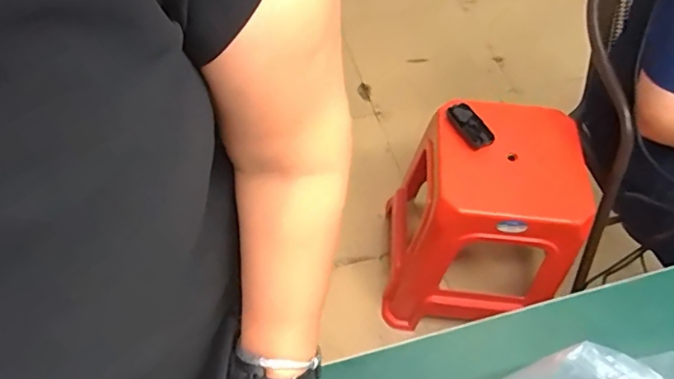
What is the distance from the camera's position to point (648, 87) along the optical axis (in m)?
0.883

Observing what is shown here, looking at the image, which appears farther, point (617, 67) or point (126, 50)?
point (617, 67)

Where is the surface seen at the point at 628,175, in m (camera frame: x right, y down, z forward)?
(0.498, -0.023, 0.890)

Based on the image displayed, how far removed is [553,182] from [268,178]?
0.823 metres

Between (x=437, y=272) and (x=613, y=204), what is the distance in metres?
0.394

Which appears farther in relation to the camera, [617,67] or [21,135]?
[617,67]

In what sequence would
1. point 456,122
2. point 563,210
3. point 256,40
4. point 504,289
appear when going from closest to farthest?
point 256,40 < point 563,210 < point 456,122 < point 504,289

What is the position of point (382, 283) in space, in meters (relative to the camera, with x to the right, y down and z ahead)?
(0.125, 0.257, 1.418)

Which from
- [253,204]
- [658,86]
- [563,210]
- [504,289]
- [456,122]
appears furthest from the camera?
[504,289]

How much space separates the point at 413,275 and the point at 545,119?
45.6 centimetres

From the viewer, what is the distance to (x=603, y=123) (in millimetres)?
1082

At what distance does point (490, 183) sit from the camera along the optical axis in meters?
1.002

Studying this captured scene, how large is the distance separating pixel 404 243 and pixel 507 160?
1.182 feet

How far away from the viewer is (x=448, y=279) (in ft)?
4.628

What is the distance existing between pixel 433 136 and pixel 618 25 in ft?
1.601

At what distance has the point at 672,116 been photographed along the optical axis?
2.894 ft

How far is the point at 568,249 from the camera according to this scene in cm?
100.2

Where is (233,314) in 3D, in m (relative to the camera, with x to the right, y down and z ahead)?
(-0.084, 0.102, 0.423)

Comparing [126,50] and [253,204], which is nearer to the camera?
[126,50]

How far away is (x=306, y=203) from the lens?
330mm

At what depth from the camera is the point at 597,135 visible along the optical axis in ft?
3.687

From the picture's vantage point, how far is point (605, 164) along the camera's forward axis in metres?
1.110

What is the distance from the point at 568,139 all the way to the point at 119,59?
3.469ft
